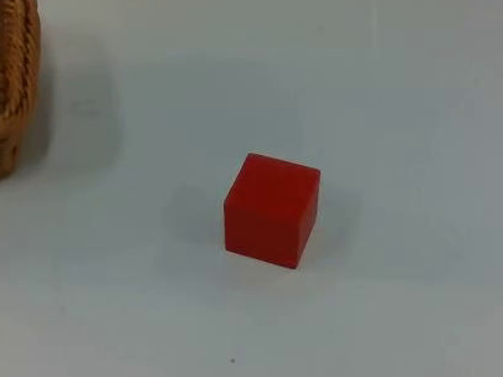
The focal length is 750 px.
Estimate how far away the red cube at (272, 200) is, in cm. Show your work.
Real size ≈ 6.7 cm
Edges: (257, 260), (283, 160)
Size in pixels = √((283 − 257)² + (260 − 160)²) = 103 px
Depth = focal length × real size ÷ size in pixels = 750 × 6.7 ÷ 103 = 48.8 cm
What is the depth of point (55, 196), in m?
0.54
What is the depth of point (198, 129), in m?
0.58
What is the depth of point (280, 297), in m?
0.48
